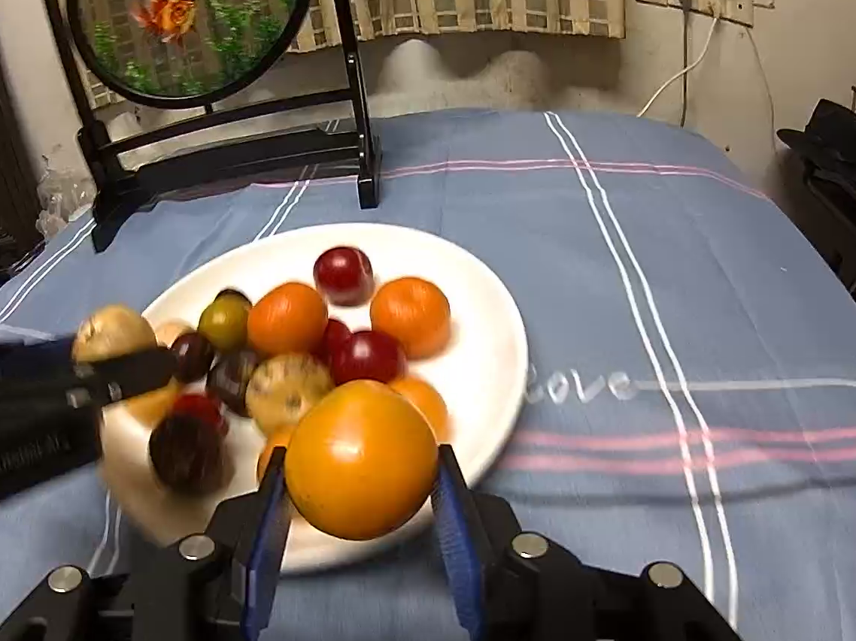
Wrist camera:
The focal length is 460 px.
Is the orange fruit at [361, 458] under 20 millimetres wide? no
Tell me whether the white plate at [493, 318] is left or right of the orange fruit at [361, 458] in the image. right
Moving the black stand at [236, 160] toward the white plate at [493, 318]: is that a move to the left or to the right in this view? right
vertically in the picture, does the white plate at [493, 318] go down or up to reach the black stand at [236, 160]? up
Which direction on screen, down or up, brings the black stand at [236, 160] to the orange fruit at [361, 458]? down
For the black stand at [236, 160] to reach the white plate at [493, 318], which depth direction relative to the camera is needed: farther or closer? closer
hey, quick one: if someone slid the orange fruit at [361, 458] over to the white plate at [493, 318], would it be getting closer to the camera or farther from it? farther
